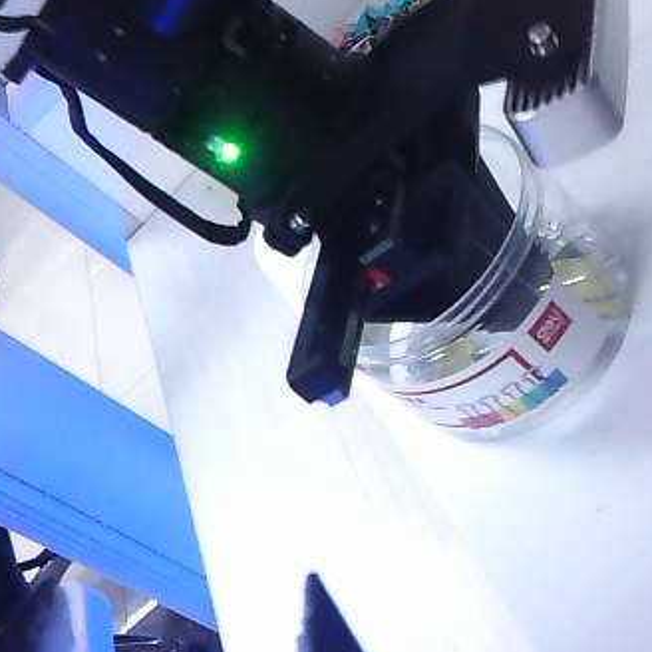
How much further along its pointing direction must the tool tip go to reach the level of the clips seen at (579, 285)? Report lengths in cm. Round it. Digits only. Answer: 19
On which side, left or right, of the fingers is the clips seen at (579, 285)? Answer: right
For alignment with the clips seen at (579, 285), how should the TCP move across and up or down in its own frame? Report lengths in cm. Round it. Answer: right 11, then down 9
